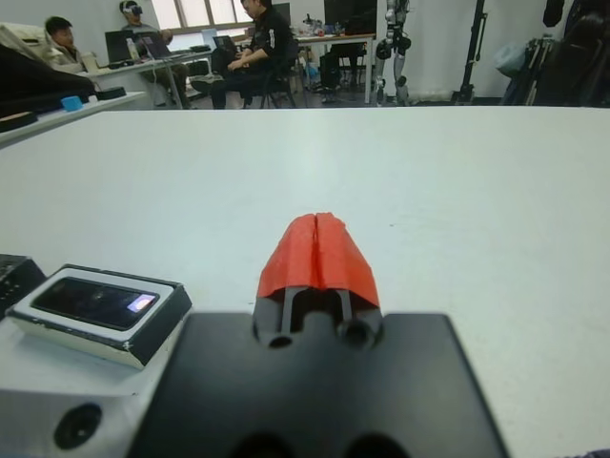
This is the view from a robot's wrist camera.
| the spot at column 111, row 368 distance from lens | 16 centimeters |
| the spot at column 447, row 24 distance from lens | 249 centimeters |
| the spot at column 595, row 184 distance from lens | 28 centimeters |
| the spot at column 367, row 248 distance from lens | 23 centimeters |
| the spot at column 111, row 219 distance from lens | 30 centimeters |
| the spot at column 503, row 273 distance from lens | 19 centimeters |
